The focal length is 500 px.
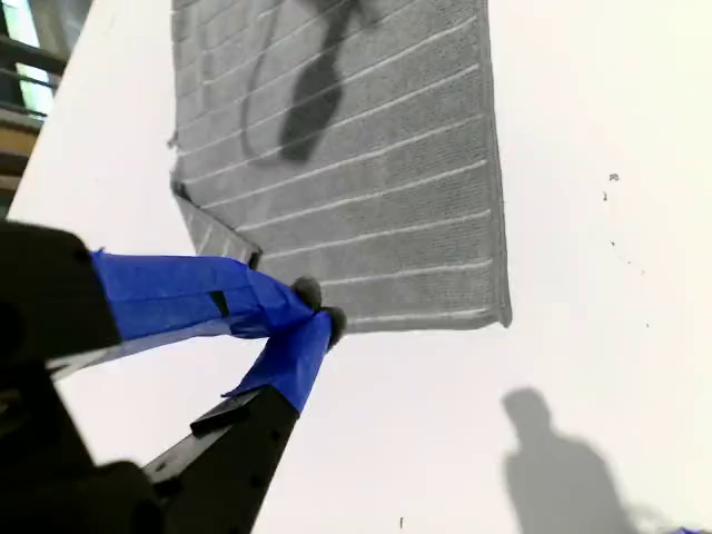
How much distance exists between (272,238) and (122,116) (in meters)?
0.330

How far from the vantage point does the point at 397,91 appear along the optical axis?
295 mm

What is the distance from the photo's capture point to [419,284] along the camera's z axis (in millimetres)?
273

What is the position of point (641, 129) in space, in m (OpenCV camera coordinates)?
(0.114, -0.056, 0.206)

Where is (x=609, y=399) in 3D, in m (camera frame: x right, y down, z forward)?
(0.102, 0.055, 0.207)

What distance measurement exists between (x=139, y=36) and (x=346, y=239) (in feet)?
1.381

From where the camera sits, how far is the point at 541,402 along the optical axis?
22.5cm

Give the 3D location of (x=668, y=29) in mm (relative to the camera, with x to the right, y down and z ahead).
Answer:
(123, -95, 201)

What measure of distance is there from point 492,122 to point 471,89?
2.4 cm

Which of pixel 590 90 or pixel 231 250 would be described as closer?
pixel 590 90

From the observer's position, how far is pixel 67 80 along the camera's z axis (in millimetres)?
735

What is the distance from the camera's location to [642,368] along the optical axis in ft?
0.655

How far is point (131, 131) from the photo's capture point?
54.8cm

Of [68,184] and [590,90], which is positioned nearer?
[590,90]

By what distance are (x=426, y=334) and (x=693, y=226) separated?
130 millimetres

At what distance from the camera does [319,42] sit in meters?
0.347

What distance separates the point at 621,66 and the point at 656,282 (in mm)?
91

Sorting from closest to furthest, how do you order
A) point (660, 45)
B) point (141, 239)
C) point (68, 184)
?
point (660, 45) → point (141, 239) → point (68, 184)

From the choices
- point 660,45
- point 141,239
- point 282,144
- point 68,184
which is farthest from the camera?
point 68,184

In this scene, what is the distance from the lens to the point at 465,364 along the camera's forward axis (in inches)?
9.91

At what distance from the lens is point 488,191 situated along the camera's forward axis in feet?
0.819

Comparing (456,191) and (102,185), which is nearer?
(456,191)

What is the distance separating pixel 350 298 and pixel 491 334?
94mm
